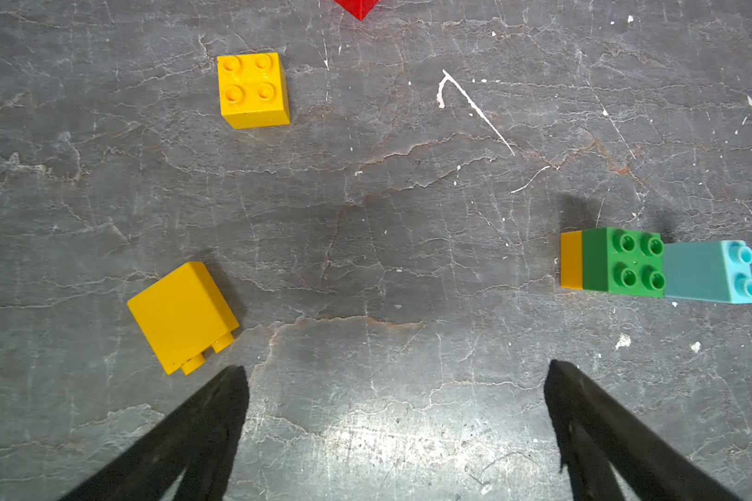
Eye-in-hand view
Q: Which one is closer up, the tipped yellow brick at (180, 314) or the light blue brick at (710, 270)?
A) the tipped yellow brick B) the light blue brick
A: A) the tipped yellow brick
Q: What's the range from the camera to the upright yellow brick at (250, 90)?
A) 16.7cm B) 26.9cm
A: A) 16.7cm
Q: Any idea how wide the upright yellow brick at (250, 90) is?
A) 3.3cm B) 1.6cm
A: A) 3.3cm
